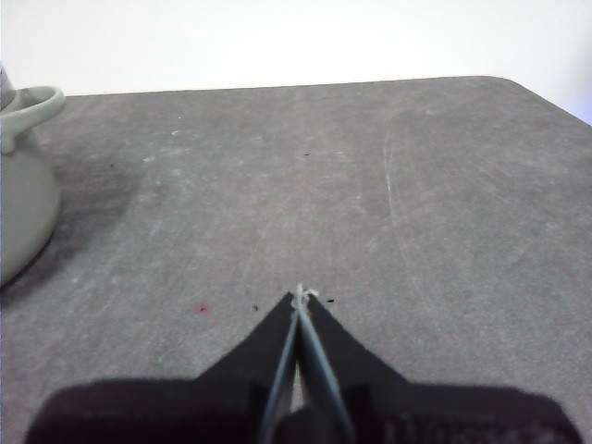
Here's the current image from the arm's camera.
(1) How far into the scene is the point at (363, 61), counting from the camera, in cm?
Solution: 71.7 centimetres
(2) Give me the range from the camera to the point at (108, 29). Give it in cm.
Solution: 65.7 centimetres
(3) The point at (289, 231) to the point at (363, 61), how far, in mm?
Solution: 469 millimetres
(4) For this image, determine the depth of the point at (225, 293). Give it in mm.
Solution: 299 millimetres
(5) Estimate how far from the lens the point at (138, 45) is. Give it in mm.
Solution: 674 millimetres
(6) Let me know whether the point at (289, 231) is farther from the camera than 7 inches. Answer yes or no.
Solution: Yes
